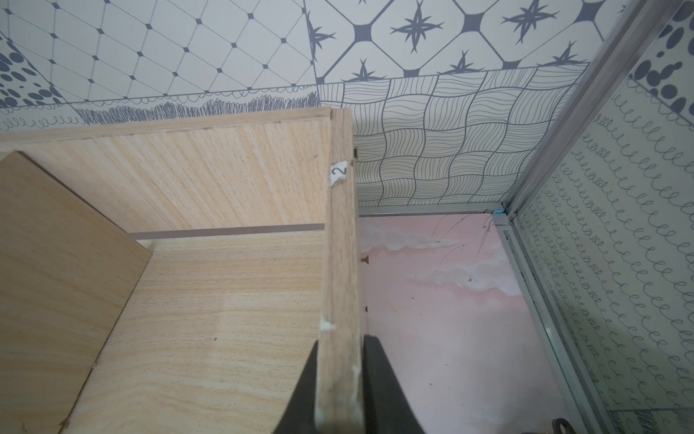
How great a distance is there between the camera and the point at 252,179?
6.89 inches

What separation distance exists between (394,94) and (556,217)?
1.215ft

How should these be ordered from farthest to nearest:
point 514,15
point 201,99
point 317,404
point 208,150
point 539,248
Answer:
point 539,248 > point 201,99 > point 514,15 > point 208,150 > point 317,404

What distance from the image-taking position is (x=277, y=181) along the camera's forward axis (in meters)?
0.17

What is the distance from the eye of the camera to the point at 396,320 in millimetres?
412

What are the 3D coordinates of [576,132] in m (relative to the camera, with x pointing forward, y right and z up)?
(0.390, 0.376, 0.121)

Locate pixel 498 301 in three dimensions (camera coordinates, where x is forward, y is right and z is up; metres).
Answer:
(0.417, 0.266, -0.140)

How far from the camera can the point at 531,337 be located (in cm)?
38.2

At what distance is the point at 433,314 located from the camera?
0.41m

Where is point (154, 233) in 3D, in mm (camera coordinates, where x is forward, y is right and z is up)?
(235, -184, -18)

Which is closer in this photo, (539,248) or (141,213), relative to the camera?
(141,213)

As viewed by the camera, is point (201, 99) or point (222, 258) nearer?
point (222, 258)

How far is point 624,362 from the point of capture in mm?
334

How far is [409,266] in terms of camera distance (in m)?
0.47

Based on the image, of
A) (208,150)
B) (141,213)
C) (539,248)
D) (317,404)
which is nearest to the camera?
(317,404)

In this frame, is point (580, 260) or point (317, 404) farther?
point (580, 260)

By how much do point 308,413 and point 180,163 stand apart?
166 mm

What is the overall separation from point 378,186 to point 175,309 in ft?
1.34

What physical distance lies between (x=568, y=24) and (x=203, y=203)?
47.3 cm

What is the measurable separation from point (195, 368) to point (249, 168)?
134 millimetres

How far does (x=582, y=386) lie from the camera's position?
365mm

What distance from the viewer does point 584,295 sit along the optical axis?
396 mm

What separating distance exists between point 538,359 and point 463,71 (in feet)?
1.36
